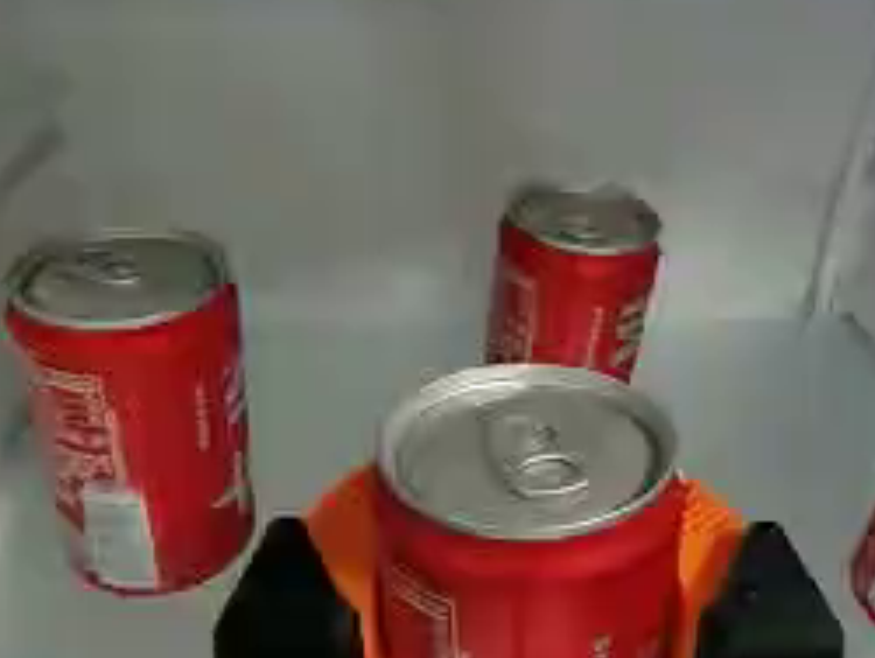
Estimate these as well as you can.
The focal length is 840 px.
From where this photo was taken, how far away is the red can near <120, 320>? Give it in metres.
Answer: The depth is 0.209 metres.
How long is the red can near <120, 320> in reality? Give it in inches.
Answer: I'd put the red can near <120, 320> at 4.2 inches.
